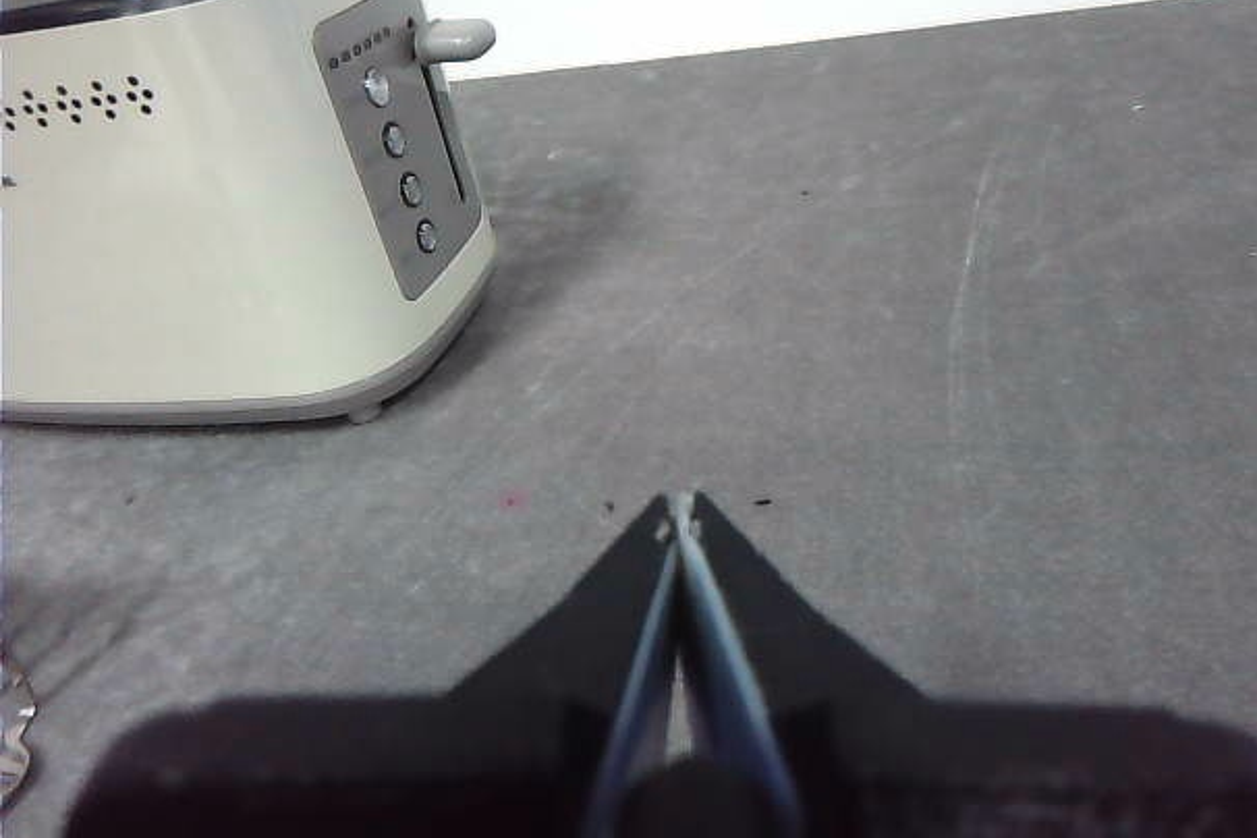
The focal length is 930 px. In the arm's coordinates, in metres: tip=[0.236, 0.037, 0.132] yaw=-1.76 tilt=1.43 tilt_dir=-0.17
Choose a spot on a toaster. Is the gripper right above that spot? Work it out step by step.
Toaster: at (210, 173)
Where the gripper would land: below the picture
Offset right in the picture: about -0.160 m
Offset up in the picture: about 0.211 m
Picture right, in the arm's axes = (cos(yaw), sin(yaw)) = (cos(-1.76), sin(-1.76)) = (-0.188, -0.982)
Picture up, in the arm's axes = (-sin(yaw), cos(yaw)) = (0.982, -0.188)
Move = offset right * picture right + offset up * picture up = -0.160 * (-0.188, -0.982) + 0.211 * (0.982, -0.188) = (0.237, 0.117) m
Target = tip + move = (0.236, 0.037) + (0.237, 0.117) = (0.473, 0.154) m
Length of the move = sqrt(0.237^2 + 0.117^2) = 0.264 m
Lined up (within 0.02 m)? 0.264 >= 0.02, so no
